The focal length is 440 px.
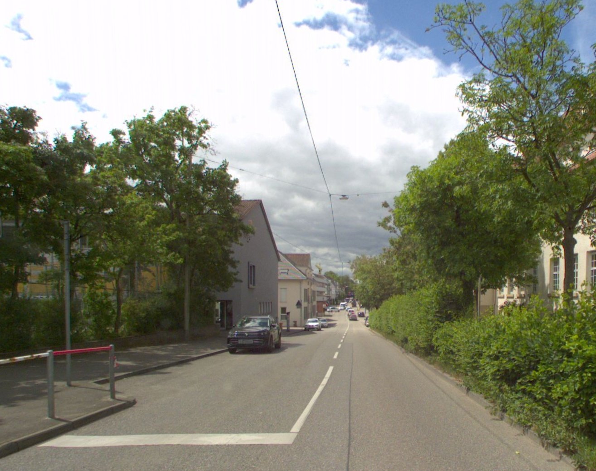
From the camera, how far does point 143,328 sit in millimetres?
22317

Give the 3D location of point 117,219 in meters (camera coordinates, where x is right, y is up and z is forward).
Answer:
(-6.42, 0.44, 17.59)

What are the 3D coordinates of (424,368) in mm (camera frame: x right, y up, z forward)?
(3706, -3810, 12110)

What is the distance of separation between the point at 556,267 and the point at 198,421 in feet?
95.1

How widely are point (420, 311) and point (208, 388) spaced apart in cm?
797

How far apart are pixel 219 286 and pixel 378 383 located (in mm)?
23975

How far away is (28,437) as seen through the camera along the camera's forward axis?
5.54 meters

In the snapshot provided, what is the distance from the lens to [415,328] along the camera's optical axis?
14873mm

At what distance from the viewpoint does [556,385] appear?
13.7ft

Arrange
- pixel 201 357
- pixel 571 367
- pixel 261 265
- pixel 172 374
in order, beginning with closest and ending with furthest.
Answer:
pixel 571 367 → pixel 172 374 → pixel 201 357 → pixel 261 265

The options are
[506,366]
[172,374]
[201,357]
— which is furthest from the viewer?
[201,357]

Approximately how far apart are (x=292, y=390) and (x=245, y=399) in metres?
1.21

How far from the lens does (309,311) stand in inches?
3061

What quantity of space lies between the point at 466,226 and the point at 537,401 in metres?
6.70

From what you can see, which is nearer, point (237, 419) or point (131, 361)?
point (237, 419)

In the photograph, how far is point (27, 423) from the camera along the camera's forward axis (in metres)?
6.13

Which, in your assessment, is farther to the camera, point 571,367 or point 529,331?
point 529,331

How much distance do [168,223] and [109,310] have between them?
5.81m

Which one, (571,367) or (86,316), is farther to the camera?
(86,316)

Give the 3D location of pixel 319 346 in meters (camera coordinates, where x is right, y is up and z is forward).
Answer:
(1.10, -5.48, 21.57)

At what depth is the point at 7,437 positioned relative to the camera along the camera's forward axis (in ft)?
17.8

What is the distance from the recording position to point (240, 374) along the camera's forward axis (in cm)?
1144

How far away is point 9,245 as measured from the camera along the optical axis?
13645 millimetres
